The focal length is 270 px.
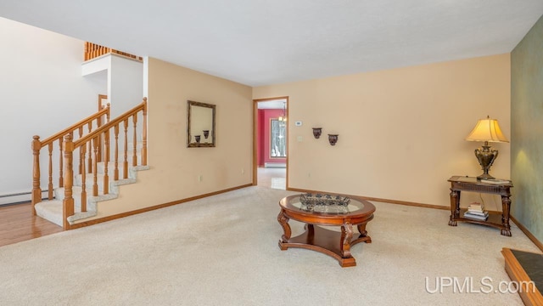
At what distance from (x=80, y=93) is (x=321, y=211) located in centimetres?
549

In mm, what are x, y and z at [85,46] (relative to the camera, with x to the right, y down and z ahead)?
(-3782, -2163, 5449)

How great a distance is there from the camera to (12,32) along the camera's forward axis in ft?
14.9

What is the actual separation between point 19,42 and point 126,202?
11.6ft

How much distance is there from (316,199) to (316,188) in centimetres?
277

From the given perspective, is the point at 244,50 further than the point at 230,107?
No

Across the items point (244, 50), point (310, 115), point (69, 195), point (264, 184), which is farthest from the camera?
point (264, 184)

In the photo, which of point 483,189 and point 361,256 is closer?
point 361,256

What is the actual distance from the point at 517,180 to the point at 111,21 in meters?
5.36

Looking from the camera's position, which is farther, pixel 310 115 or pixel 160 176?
pixel 310 115

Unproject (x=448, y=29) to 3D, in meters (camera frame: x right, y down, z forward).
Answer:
(2.04, -1.42, 3.10)

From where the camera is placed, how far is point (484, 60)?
4020 mm

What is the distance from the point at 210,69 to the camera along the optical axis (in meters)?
4.86

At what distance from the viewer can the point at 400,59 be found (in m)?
4.20

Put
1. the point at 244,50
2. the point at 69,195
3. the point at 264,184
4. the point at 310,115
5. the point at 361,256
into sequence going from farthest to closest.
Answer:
the point at 264,184, the point at 310,115, the point at 244,50, the point at 69,195, the point at 361,256

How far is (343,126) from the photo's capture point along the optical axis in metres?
5.27

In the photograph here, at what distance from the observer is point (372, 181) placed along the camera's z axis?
16.3 ft

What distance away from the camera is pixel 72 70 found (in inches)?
208

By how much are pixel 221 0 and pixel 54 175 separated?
4828mm

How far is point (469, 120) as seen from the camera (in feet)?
13.6

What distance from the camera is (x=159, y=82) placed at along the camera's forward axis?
4.35 metres

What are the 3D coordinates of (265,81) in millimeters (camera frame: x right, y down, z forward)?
(-118, -1535, 5746)

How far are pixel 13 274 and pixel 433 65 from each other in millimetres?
5736
